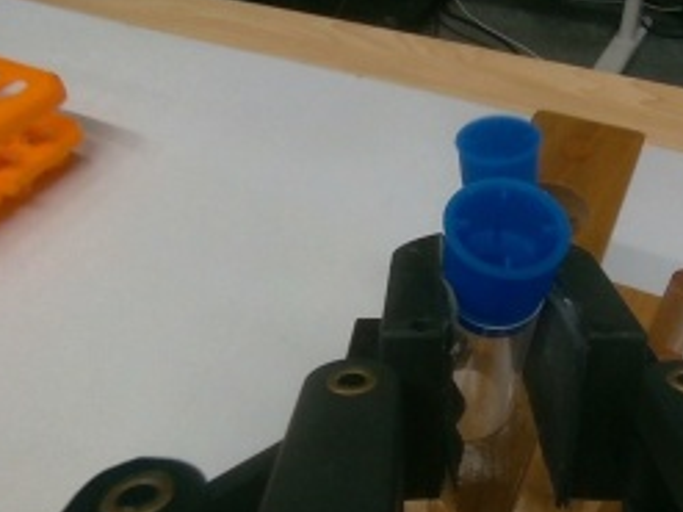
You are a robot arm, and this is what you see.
From where this photo was taken, how far away is the spot at (521,375)? No need to be exact. Tell me briefly.
Answer:
Roughly 0.09m.
From where this photo was taken, how far away is the spot at (582,48)? No need to be exact. Tell me briefly.
Answer:
Roughly 1.55m.
From where this photo was taken, how far away is the spot at (388,12)? No need to be exact. Tell me briefly.
Answer:
Roughly 1.57m.
From where this photo was taken, how far away is the spot at (454,153)? No need to be exact. Tell me briefly.
Answer:
Roughly 0.31m.
From where this photo was taken, how far away is the spot at (441,200)? No need to be exact. Tell me briefly.
Answer:
Roughly 0.29m.
